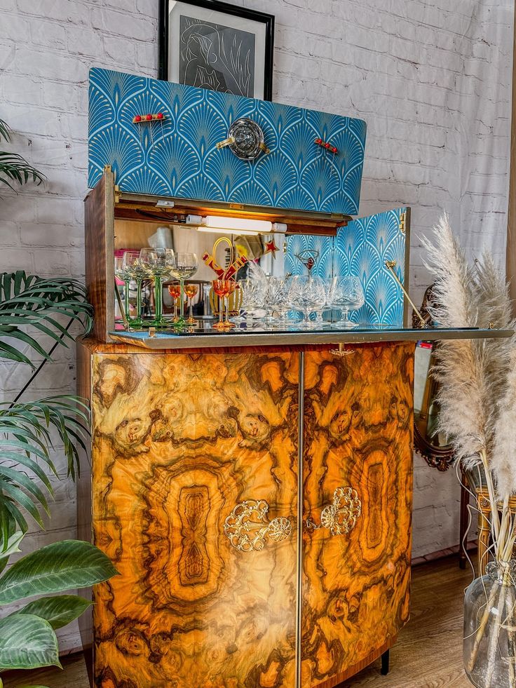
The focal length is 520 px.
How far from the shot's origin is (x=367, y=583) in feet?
5.43

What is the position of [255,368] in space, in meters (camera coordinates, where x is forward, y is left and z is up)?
(1.40, 0.01, -0.07)

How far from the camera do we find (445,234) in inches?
72.4

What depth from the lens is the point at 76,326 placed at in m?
1.88

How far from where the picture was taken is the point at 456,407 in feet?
5.97

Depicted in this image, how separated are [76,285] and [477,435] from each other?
147cm

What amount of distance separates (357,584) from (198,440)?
2.43 feet

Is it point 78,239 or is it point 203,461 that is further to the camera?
point 78,239

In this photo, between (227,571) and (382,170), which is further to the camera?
(382,170)

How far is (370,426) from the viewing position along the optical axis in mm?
1615

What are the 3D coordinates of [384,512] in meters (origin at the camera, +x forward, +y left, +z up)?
(1.68, -0.41, -0.54)

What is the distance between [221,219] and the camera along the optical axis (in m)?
1.84

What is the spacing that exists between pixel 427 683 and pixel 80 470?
4.61 ft

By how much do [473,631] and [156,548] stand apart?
1.20 metres

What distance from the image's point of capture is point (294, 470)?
147 cm

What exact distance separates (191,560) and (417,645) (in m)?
1.18

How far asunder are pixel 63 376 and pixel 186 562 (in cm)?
86

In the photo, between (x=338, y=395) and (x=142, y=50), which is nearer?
(x=338, y=395)

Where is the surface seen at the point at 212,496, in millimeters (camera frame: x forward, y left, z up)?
(1382, 120, -406)

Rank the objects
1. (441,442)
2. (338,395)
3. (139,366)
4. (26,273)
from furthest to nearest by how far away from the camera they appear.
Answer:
(441,442) > (26,273) > (338,395) > (139,366)

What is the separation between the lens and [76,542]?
3.91 feet

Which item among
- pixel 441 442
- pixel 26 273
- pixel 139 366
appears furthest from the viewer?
pixel 441 442

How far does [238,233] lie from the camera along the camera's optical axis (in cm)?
195
